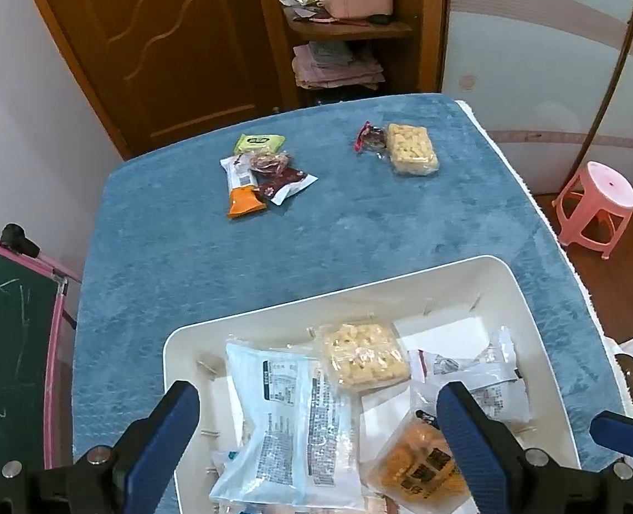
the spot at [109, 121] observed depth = 133.2 cm.
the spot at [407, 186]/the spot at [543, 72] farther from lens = The spot at [543, 72].
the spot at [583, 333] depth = 30.8 cm.
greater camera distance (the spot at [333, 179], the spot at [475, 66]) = The spot at [475, 66].
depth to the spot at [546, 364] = 22.2 cm.
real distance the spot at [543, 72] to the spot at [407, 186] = 83.6 cm.
